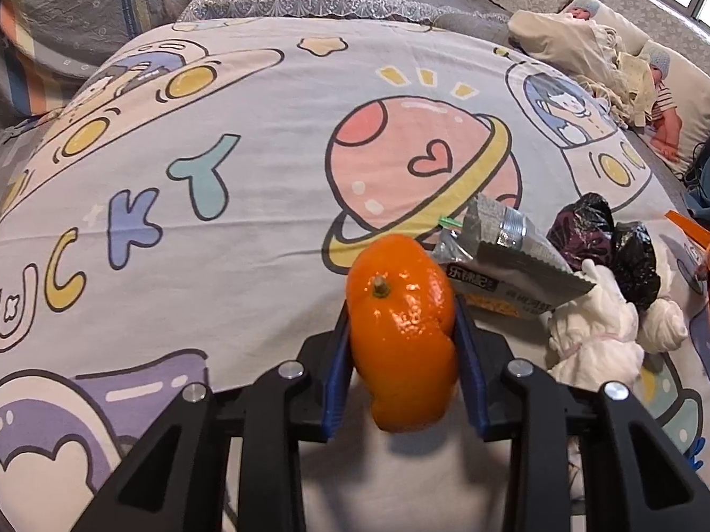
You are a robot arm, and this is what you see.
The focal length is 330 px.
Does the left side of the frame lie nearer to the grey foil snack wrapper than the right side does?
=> No
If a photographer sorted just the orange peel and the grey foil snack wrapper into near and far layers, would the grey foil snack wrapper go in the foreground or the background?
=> The background
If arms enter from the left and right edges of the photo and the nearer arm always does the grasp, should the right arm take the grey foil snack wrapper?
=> Yes
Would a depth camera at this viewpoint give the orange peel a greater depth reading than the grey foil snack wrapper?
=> No
